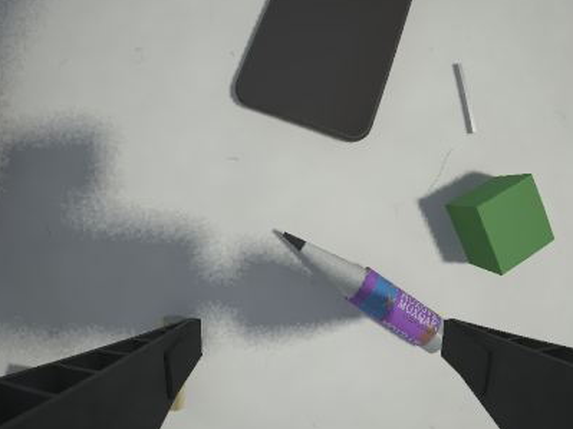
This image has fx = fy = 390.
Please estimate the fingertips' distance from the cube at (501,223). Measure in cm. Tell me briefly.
Something like 9.3 cm.
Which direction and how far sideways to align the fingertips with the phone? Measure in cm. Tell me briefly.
Should be 0.9 cm to the right.
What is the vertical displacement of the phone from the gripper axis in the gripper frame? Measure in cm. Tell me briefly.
It's 14.3 cm up.
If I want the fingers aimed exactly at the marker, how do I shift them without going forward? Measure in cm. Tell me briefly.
Slide 2.6 cm to the right and 1.0 cm up.
